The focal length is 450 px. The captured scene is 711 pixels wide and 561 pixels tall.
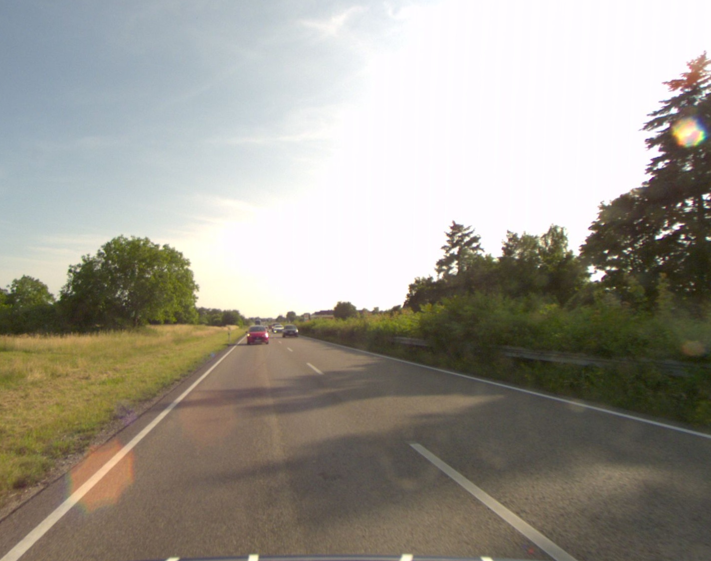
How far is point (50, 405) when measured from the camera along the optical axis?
873 cm

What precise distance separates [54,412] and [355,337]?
79.7ft

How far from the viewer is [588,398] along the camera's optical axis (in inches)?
379

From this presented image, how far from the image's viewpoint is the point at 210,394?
10.2 m

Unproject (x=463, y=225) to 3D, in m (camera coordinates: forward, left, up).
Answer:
(69.72, -13.90, 7.29)

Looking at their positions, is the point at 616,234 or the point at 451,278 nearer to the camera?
the point at 616,234

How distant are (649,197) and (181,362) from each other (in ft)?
99.3

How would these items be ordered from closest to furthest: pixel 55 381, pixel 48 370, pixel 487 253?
pixel 55 381
pixel 48 370
pixel 487 253

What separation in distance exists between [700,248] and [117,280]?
43.5 m

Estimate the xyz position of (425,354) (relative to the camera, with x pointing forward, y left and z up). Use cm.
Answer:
(1799, -238, -287)

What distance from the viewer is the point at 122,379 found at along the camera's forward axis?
12957 millimetres

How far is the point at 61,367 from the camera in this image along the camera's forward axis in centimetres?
1438

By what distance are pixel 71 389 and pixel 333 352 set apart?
590 inches

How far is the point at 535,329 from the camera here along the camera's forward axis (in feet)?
40.8

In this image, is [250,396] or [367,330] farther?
[367,330]

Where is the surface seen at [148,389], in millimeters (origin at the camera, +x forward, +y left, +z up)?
(10429, 5253, -2722)

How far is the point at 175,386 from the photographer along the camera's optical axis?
38.8 ft

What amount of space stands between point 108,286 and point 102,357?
1150 inches

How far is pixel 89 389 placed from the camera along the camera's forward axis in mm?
10503

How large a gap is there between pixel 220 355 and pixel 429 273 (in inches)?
2194

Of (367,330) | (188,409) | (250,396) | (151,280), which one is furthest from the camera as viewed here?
(151,280)

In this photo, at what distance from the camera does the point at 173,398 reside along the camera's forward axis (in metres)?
9.62

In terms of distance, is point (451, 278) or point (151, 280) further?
point (451, 278)
